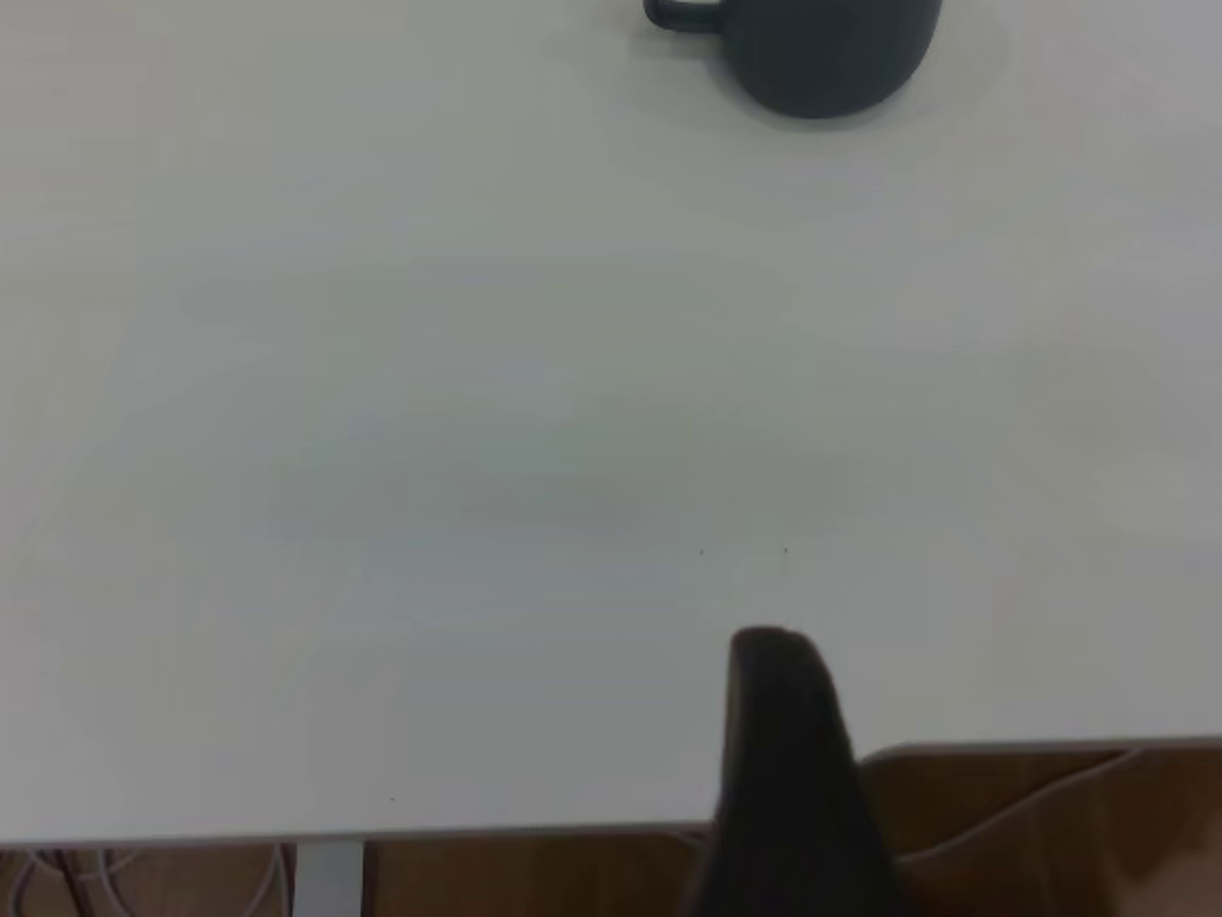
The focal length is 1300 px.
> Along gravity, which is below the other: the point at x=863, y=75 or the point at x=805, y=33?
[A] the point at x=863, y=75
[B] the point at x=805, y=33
A
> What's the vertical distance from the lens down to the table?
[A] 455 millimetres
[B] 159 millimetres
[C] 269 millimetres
A
